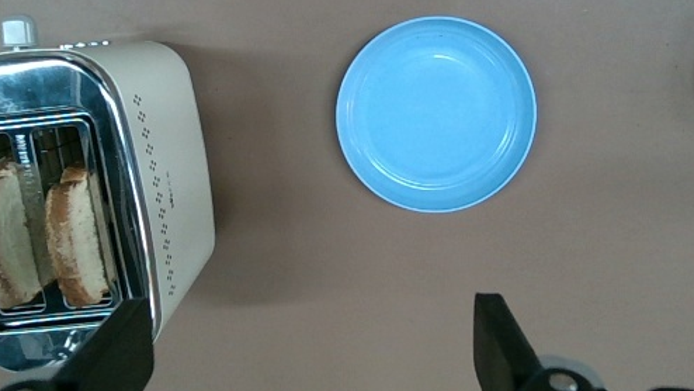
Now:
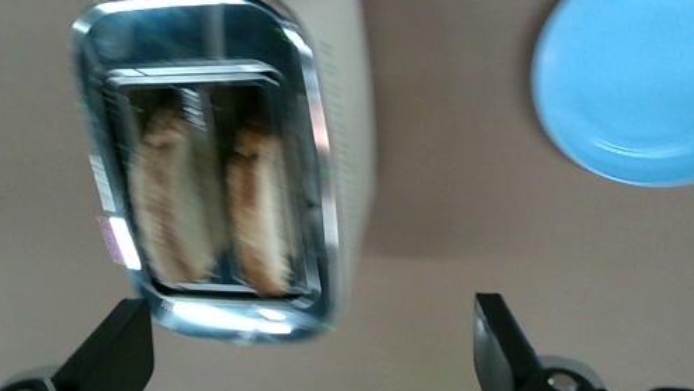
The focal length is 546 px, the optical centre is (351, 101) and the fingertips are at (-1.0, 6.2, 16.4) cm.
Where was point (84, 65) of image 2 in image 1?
out of view
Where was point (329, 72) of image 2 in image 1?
[139, 118]
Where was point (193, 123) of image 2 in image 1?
[22, 162]
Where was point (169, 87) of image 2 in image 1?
[1, 134]
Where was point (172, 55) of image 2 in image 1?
[3, 106]
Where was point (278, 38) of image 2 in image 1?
[91, 89]
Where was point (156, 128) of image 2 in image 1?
out of view
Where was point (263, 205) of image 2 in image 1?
[74, 219]
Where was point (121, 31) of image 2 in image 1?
out of view
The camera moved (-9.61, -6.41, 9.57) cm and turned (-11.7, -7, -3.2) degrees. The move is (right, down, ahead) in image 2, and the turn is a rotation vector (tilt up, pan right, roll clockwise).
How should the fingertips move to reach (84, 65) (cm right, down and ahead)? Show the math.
Match in image 1: out of view, so can't triangulate
Depth by eye ≈ 32.0 cm
Right of the camera = (x − centre x) × depth / focal length = (84 − 351) × 32.0 / 546 = -15.6 cm
Down from the camera = (y − centre y) × depth / focal length = (65 − 101) × 32.0 / 546 = -2.1 cm
Offset = (right, down, depth) − fingertips = (-15.6, -2.1, 32.0) − (-1.0, 6.2, 16.4) = (-14.6, -8.3, 15.6) cm
Between the fingers? no
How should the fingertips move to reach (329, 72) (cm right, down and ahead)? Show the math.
Match in image 1: (139, 118)
Lens distortion: small
Corrected for the turn = (139, 118) rotated by (11.7, 7, 3.2) degrees = (213, -3)
Shift in x = 213 − 329 = -116 px
Pixels from centre = 213 − 351 = -138 px
Depth = (focal length × move right − pixels from centre × move ahead) / shift = (546 × (-9.61) − (-138) × 9.57) / (-116) = (-5247.06 − (-1320.66)) / (-116) = -3926.4 / (-116) = 33.8 cm
Right of the camera = (x − centre x) × depth / focal length = (329 − 351) × 33.8 / 546 = -1.4 cm
Down from the camera = (y − centre y) × depth / focal length = (72 − 101) × 33.8 / 546 = -1.8 cm
Offset = (right, down, depth) − fingertips = (-1.4, -1.8, 33.8) − (-1.0, 6.2, 16.4) = (-0.4, -8.0, 17.4) cm
Between the fingers? no
